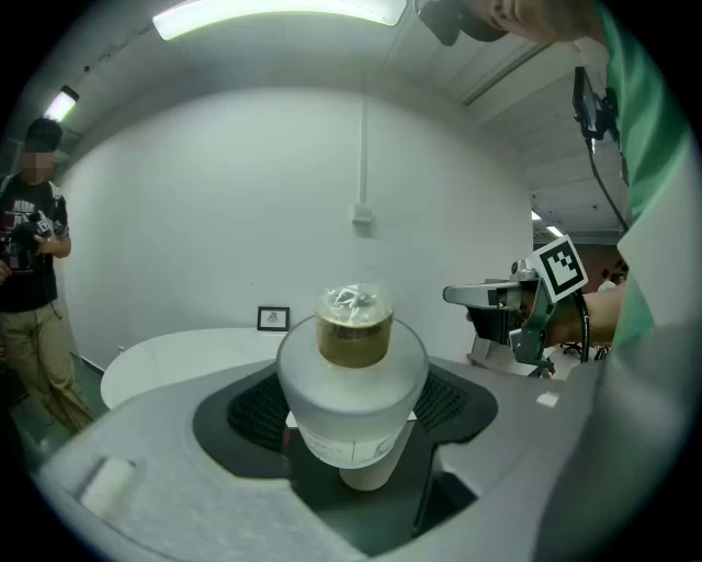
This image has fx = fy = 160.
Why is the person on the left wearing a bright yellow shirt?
The shirt is black, not yellow.
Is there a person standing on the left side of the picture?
Yes, someone is standing at the left.
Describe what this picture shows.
A wide-angle view from a gripper shows a frosted container with a gold-brown top in front of a plain white wall, with people and a handheld device with a square marker around it.
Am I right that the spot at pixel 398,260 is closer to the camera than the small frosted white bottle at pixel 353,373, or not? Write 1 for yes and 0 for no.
0
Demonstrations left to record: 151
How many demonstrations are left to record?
151 demonstrations
